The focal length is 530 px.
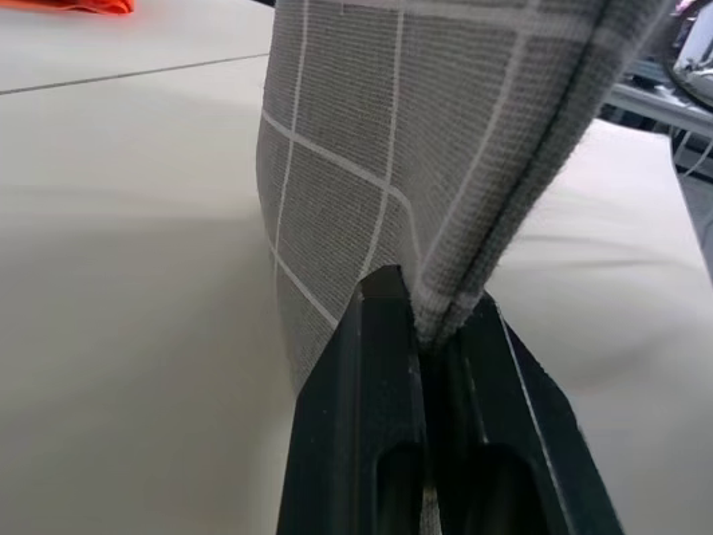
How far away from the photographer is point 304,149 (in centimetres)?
13.3

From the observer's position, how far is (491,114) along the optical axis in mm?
64

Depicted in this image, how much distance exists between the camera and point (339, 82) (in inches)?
4.61

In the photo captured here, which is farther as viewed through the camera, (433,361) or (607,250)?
(607,250)

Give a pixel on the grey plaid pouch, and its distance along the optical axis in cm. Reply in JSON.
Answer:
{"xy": [402, 130], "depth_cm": 9.5}

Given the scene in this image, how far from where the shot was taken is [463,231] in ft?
0.21

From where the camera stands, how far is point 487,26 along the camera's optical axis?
0.07 m

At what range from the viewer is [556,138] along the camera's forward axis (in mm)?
60

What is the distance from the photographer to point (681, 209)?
15.25 inches

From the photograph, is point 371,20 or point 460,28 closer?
point 460,28

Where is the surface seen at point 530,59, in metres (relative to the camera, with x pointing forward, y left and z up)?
(0.060, -0.020, 0.024)

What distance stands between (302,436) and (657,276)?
0.907 ft

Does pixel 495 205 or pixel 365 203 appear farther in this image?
pixel 365 203

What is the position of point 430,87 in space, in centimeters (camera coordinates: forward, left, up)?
(8.1, -1.1, 2.8)

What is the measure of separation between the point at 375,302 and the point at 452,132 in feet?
0.08

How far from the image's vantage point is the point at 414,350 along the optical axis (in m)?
0.07

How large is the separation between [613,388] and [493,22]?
6.32 inches
